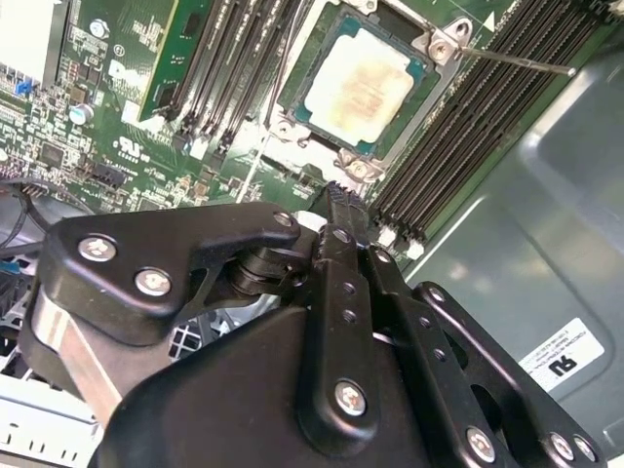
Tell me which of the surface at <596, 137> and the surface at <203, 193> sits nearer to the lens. The surface at <596, 137>.
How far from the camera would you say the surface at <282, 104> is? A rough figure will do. It's about 20 cm away.
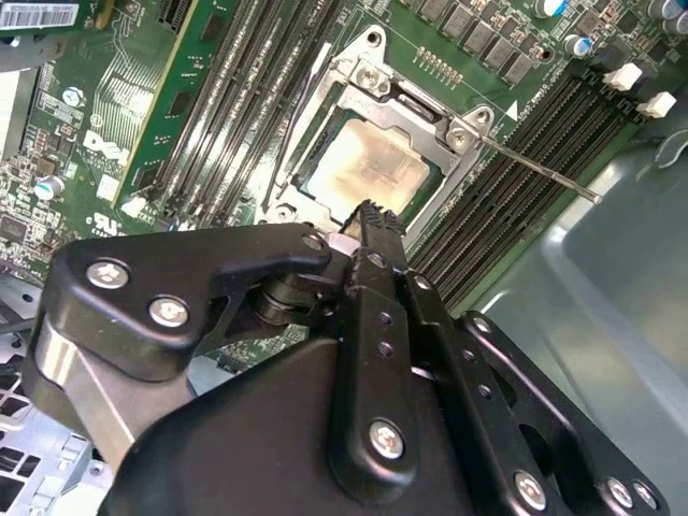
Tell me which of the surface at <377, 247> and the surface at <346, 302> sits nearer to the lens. The surface at <346, 302>.
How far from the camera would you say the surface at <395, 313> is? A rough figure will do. It's about 10 cm away.
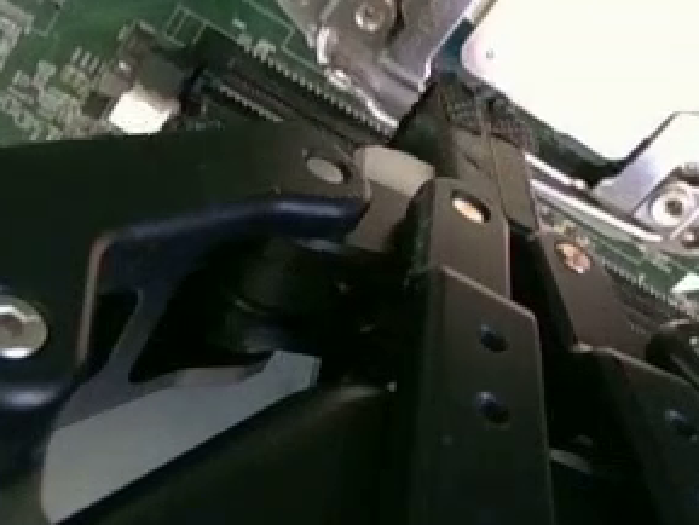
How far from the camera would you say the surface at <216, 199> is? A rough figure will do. It's about 10 cm away.
